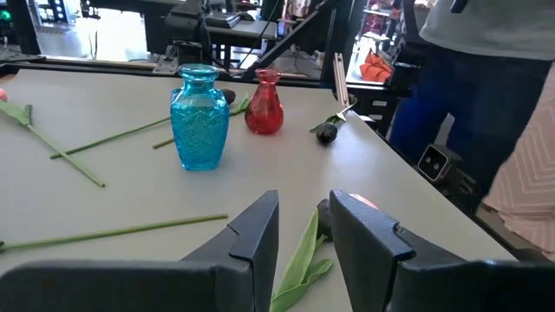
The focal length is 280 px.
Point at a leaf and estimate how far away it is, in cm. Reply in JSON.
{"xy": [16, 113], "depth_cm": 41.0}
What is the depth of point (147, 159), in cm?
37.9
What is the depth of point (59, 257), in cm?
23.5
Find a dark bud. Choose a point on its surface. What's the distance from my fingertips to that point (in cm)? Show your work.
Where the fingertips would meet: at (305, 208), depth ≈ 11.0 cm
Dark bud: at (326, 130), depth ≈ 47.9 cm
Ahead = object depth − fingertip depth = 47.9 − 11.0 = 36.9 cm
Right of the fingertips ≈ 6.9 cm
Down from the fingertips ≈ -6.7 cm
Straight-line distance = √(ahead² + right² + down²) = √(36.9² + 6.9² + (-6.7)²) = 38.1 cm
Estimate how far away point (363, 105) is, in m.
0.862
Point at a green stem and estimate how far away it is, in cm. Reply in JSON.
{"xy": [72, 160], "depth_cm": 34.8}
